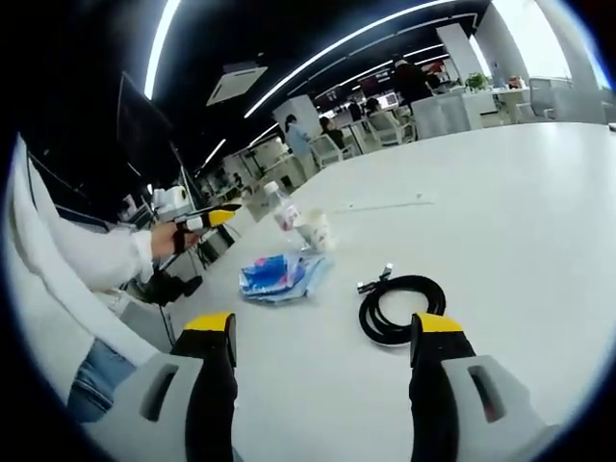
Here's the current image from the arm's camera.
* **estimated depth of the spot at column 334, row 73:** 440 centimeters
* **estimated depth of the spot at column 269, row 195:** 46 centimeters
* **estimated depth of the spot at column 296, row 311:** 32 centimeters
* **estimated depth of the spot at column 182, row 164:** 71 centimeters
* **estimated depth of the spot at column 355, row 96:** 319 centimeters
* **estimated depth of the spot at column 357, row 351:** 21 centimeters
